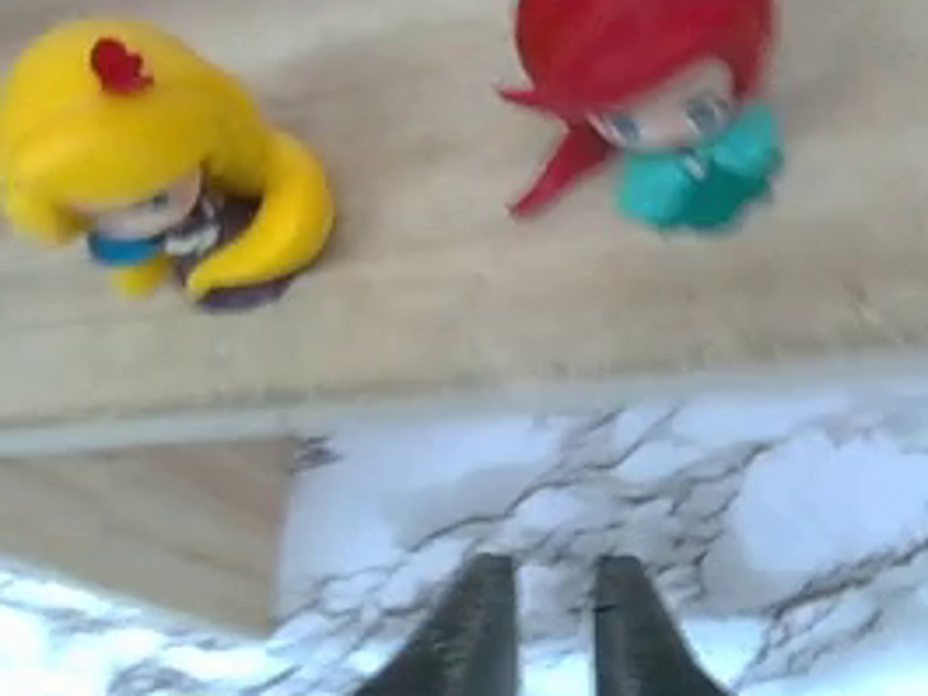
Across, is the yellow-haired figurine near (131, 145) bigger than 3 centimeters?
yes
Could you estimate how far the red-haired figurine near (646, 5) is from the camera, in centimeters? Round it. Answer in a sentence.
The camera sees the red-haired figurine near (646, 5) at a depth of 17 centimeters.
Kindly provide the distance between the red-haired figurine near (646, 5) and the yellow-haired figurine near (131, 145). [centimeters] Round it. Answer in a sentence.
Measured in 3D, the distance from the red-haired figurine near (646, 5) to the yellow-haired figurine near (131, 145) is 8 centimeters.
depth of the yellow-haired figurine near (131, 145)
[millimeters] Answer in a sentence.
The yellow-haired figurine near (131, 145) is at a depth of 194 millimeters.
